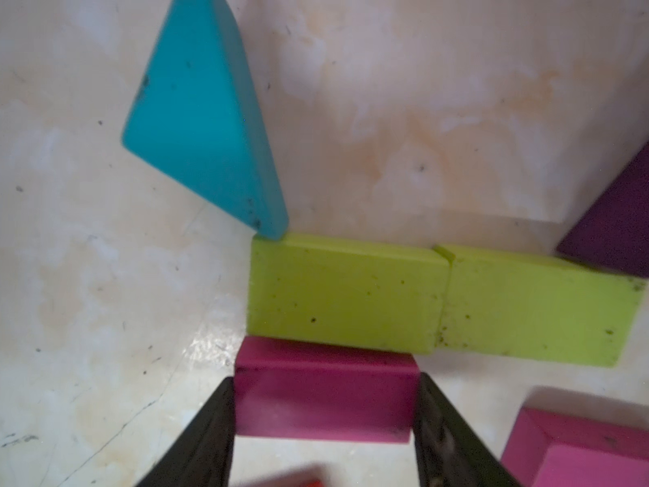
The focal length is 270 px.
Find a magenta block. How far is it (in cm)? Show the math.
Pixel: (311, 391)
Edge pixels: (234, 384), (415, 401)
Span in the image = √((415 − 234)² + (401 − 384)²) = 182 px
True span ≈ 5.9 cm
Distance from the camera = focal length × true span ÷ span in the image = 270 × 5.9 ÷ 182 = 8.8 cm
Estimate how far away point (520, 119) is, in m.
0.087
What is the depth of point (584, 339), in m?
0.085
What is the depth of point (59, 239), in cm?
9.6
